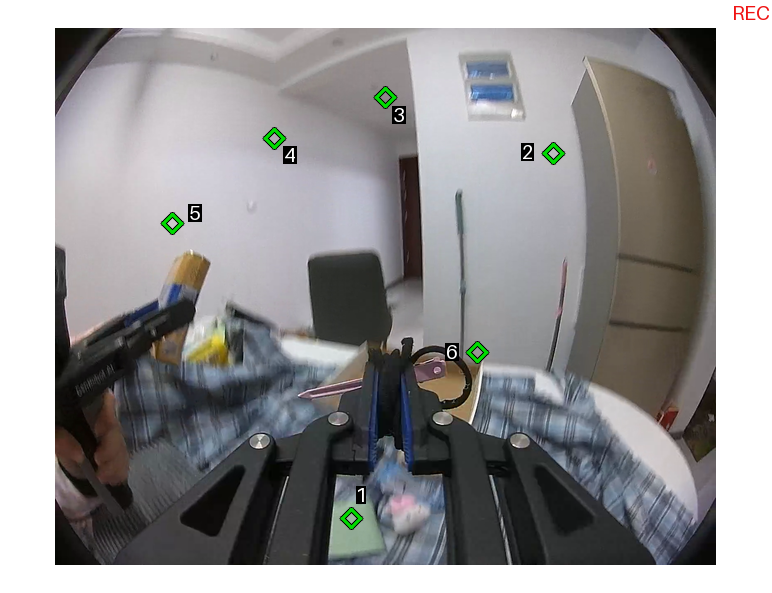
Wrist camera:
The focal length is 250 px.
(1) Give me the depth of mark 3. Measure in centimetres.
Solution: 205.5 cm
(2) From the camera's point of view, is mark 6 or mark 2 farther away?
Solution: mark 6
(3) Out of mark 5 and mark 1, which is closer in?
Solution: mark 1
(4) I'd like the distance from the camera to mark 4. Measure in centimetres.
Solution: 171.4 cm
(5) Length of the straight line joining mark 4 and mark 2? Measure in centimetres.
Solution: 210.2 cm
